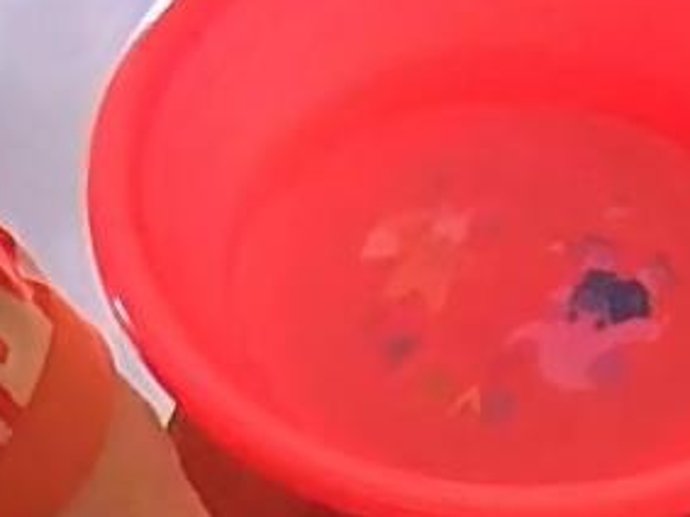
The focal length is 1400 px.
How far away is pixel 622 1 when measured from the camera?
2.020 feet

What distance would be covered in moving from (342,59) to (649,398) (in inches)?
8.83

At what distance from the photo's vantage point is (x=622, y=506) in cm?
43.3

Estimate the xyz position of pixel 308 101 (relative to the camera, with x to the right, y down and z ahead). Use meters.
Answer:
(-0.016, -0.073, 0.667)

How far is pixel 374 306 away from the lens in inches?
23.23

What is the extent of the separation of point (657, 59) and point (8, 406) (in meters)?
0.413

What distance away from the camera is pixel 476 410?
1.799 ft

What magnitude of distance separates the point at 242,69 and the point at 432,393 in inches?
7.54

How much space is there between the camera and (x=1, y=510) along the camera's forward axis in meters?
0.285

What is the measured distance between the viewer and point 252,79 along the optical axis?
0.661 m

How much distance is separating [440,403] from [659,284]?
11.5 centimetres

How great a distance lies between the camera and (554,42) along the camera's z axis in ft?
2.095

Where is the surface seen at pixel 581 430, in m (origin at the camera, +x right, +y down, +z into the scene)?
(0.092, 0.066, 0.535)

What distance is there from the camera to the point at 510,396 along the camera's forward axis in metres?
0.555

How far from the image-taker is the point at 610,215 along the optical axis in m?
0.613

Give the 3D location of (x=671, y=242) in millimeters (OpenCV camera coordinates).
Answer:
(141, -7, 599)
